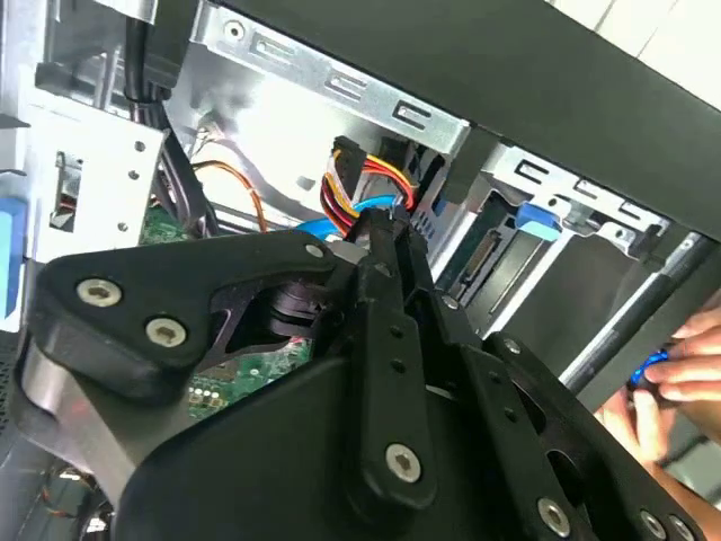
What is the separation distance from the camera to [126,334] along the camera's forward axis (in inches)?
2.57

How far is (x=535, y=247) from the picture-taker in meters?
0.186

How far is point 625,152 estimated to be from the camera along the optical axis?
14.6cm

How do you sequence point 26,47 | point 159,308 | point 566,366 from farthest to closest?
point 566,366
point 26,47
point 159,308

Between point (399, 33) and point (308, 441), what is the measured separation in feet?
0.351

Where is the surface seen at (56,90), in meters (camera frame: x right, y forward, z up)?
(-0.091, 0.133, 0.054)

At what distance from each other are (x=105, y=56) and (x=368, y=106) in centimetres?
9.9

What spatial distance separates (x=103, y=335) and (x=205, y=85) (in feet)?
0.838

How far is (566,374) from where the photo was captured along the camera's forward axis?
20.9 centimetres

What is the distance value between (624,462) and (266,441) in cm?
7.4

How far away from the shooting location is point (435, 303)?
0.123 m

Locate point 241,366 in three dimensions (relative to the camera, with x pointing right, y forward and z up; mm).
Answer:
(-101, 385, -85)

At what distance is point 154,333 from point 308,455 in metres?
0.030

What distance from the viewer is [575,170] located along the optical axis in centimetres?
14.8

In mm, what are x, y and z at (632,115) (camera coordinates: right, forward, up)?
(87, 140, 48)

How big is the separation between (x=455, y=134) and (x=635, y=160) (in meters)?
0.063

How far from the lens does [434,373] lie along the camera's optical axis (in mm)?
108

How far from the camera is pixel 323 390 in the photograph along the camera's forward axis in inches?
3.05

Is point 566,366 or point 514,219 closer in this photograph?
point 514,219

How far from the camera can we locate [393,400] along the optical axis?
73 mm

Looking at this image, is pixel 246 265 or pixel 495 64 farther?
pixel 495 64

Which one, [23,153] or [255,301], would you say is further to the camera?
[23,153]

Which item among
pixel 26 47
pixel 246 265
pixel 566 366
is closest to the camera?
pixel 246 265
